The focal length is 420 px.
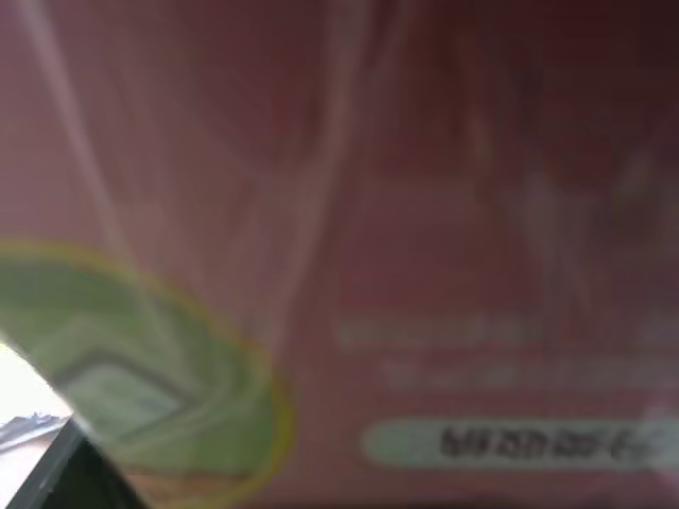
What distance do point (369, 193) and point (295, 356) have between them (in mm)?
28

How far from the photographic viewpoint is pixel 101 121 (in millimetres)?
51

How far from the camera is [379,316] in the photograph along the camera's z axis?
0.208ft

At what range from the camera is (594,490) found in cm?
5.6

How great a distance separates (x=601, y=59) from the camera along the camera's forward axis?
44 millimetres

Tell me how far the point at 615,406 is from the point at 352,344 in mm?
35

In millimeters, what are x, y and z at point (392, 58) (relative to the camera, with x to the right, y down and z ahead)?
(5, -22, 46)

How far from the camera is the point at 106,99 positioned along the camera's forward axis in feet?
0.162

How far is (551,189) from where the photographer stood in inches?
2.01

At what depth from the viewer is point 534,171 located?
0.164 ft

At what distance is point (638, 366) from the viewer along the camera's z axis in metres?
0.049

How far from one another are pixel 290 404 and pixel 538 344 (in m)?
0.038

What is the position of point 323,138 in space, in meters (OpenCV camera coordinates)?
(-0.002, -0.014, 0.049)

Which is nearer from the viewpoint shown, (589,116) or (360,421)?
(589,116)

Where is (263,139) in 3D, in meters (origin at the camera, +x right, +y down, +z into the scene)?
(-0.009, -0.014, 0.050)

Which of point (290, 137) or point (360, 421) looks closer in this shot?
point (290, 137)

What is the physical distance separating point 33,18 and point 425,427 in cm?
7.6

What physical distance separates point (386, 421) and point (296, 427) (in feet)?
0.048

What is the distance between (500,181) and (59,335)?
64 millimetres

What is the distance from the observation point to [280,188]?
0.173 ft
